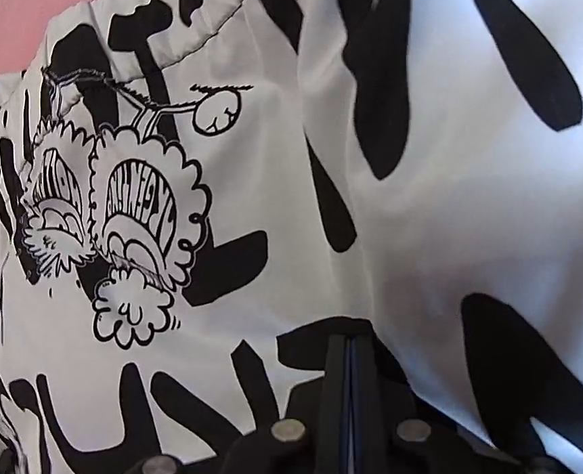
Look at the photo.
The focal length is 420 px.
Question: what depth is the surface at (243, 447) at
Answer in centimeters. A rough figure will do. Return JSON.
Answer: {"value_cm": 8}

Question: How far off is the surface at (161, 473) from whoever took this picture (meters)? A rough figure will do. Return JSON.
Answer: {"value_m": 0.07}

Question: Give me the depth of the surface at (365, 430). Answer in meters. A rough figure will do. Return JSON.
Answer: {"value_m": 0.08}

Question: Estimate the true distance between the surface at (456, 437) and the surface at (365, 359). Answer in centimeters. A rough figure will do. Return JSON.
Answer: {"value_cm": 4}

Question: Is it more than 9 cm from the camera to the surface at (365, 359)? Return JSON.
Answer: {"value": true}

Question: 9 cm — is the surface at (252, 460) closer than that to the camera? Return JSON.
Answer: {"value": true}

